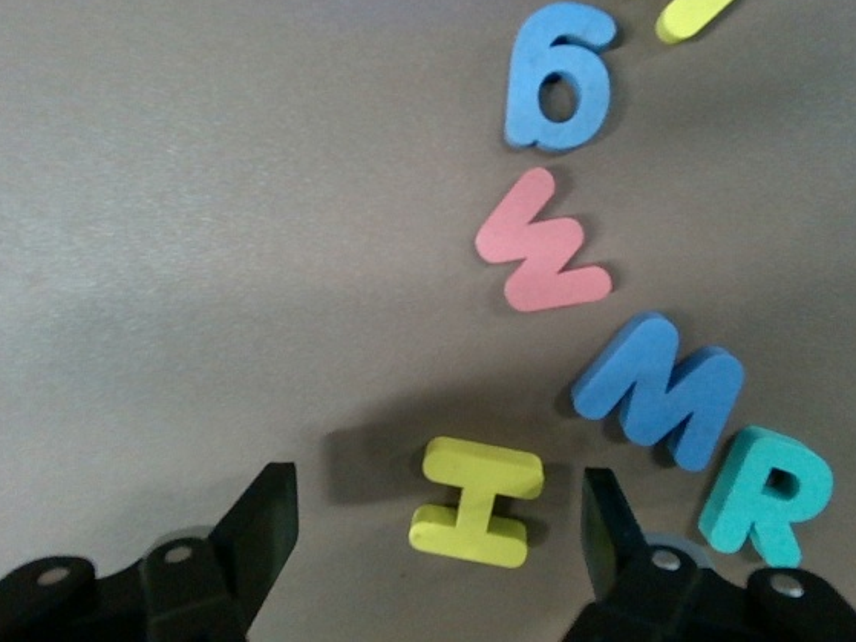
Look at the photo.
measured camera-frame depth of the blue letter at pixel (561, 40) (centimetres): 13.8
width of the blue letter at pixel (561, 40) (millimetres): 23
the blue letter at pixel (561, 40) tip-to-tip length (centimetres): 3.3
